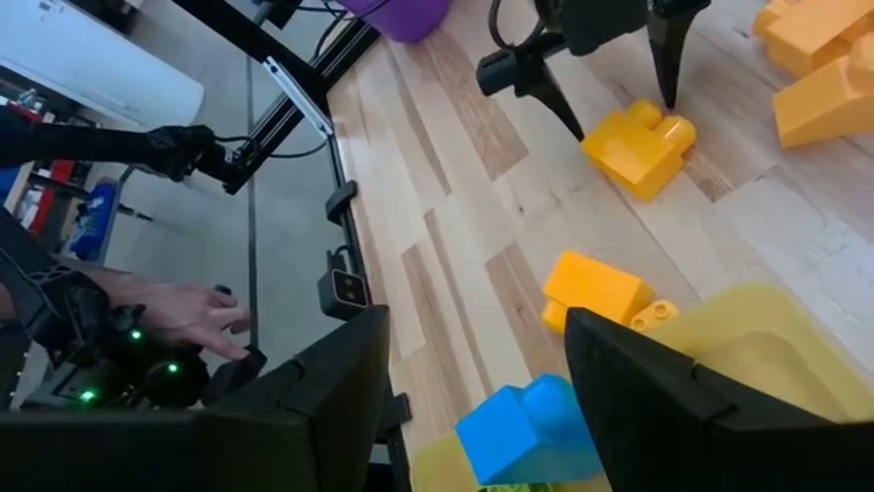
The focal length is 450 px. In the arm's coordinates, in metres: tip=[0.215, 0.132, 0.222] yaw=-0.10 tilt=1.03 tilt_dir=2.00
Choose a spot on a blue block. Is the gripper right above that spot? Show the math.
Blue block: at (523, 432)
Spot straight below the gripper: (704, 415)
Gap right in the picture: about -0.052 m
Gap up in the picture: about -0.015 m
Picture right, in the arm's axes = (cos(yaw), sin(yaw)) = (cos(-0.10), sin(-0.10)) = (0.995, -0.100)
Picture up, in the arm's axes = (-sin(yaw), cos(yaw)) = (0.100, 0.995)
Move = gap right * picture right + gap up * picture up = -0.052 * (0.995, -0.100) + (-0.015) * (0.100, 0.995) = (-0.053, -0.010) m
Goal = tip + move = (0.215, 0.132) + (-0.053, -0.010) = (0.162, 0.122) m
Length of the move = sqrt((-0.053)^2 + (-0.010)^2) = 0.054 m
Lined up (within 0.02 m)? 0.054 >= 0.02, so no
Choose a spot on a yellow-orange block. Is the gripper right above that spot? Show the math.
Yellow-orange block: at (635, 145)
Spot straight below the gripper: (704, 415)
Gap right in the picture: about 0.007 m, ignoring height (the point only appears left of the landing spot because of the viewpoint)
Gap up in the picture: about 0.186 m
Picture right, in the arm's axes = (cos(yaw), sin(yaw)) = (cos(-0.10), sin(-0.10)) = (0.995, -0.100)
Picture up, in the arm's axes = (-sin(yaw), cos(yaw)) = (0.100, 0.995)
Move = gap right * picture right + gap up * picture up = 0.007 * (0.995, -0.100) + 0.186 * (0.100, 0.995) = (0.026, 0.184) m
Goal = tip + move = (0.215, 0.132) + (0.026, 0.184) = (0.241, 0.316) m
Length of the move = sqrt(0.026^2 + 0.184^2) = 0.186 m
Lined up (within 0.02 m)? 0.186 >= 0.02, so no
